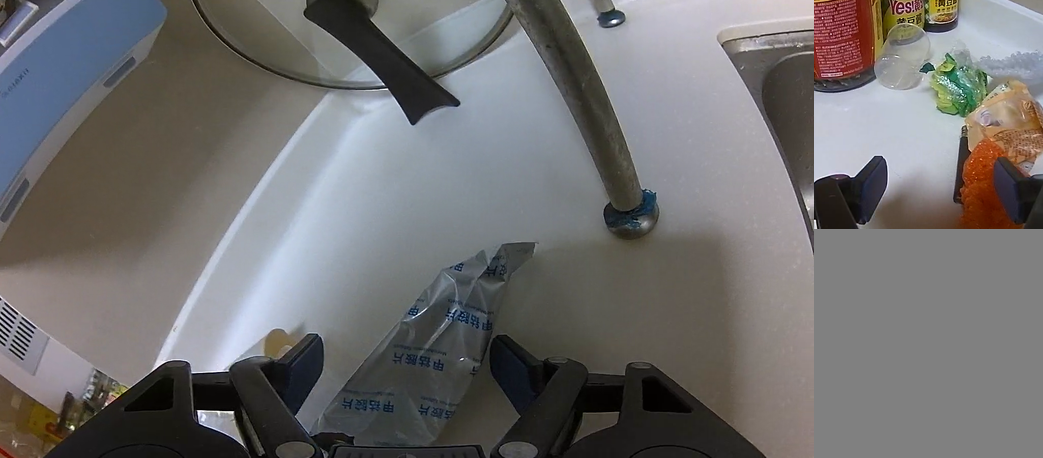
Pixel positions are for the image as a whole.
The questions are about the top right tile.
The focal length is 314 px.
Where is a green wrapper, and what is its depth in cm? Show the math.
Position in the image: (958, 85)
Edges: (939, 109), (974, 64)
Size in the image = √((974 - 939)² + (109 - 64)²) = 57 px
Physical size ≈ 5.7 cm
Depth = focal length × physical size / size in the image = 314 × 5.7 / 57 = 31.4 cm
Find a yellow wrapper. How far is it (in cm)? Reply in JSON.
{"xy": [1013, 123], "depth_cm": 23.9}
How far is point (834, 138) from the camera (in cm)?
28.4
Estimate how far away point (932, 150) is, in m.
0.28
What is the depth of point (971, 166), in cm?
20.0
